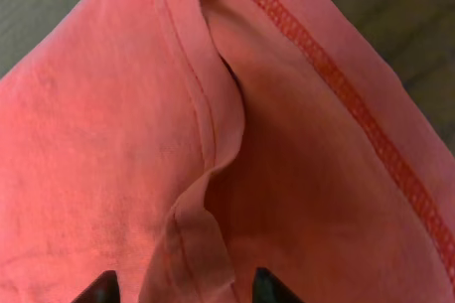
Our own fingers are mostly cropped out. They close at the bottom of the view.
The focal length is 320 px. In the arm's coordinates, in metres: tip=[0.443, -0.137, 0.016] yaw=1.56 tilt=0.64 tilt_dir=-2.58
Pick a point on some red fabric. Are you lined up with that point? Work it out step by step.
Red fabric: pixel (165, 169)
Where the gripper would land if lowered straight down: (202, 283)
Error right in the picture ≈ -0.015 m
Error up in the picture ≈ 0.041 m
Picture right, in the arm's axes = (cos(yaw), sin(yaw)) = (cos(1.56), sin(1.56)) = (0.011, 1.000)
Picture up, in the arm's axes = (-sin(yaw), cos(yaw)) = (-1.000, 0.011)
Move = error right × picture right + error up × picture up = -0.015 × (0.011, 1.000) + 0.041 × (-1.000, 0.011) = (-0.041, -0.015) m
New position = tip + move = (0.443, -0.137) + (-0.041, -0.015) = (0.402, -0.152) m
Length of the move = √((-0.041)² + (-0.015)²) = 0.044 m
Lined up (within 0.02 m)? 0.044 ≥ 0.02, so no
